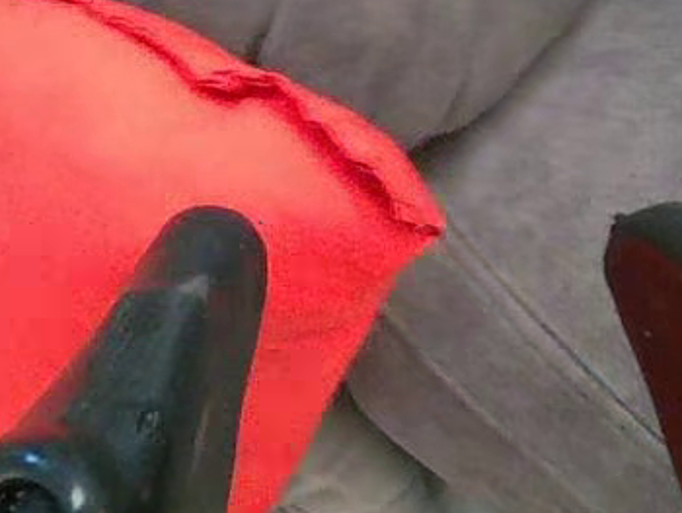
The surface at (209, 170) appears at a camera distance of 0.152 metres.
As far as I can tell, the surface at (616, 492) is 0.233 metres from the camera.
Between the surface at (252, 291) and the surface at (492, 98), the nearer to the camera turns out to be the surface at (252, 291).
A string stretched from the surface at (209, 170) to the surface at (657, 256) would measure 0.089 metres.
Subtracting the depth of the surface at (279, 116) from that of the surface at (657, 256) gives -0.065 metres.
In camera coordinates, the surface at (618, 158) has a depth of 0.224 metres.
